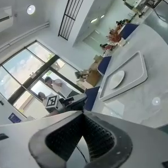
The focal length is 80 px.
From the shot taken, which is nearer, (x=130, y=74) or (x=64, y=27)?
(x=130, y=74)

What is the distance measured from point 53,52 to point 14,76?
245.0cm

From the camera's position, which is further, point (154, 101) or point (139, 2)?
point (139, 2)

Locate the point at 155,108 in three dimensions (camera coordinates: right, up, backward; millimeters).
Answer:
(233, -89, -232)

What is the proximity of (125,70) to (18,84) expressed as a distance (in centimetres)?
412.1

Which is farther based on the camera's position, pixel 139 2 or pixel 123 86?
pixel 139 2

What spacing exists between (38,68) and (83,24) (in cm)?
333.1

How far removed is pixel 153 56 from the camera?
355mm

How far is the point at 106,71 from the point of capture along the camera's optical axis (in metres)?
0.979

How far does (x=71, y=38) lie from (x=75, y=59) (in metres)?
1.457

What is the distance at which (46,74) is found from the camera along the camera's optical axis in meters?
3.975

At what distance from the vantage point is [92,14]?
366.1 centimetres

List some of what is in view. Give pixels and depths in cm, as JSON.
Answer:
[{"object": "plate", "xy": [118, 78], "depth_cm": 57.0}]

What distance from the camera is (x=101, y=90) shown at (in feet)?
2.251

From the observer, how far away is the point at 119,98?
0.462 m

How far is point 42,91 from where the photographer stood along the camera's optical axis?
3.579m

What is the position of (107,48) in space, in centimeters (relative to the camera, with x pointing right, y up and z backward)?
(173.0, 252.6, -567.1)

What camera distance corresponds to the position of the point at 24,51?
12.524 feet
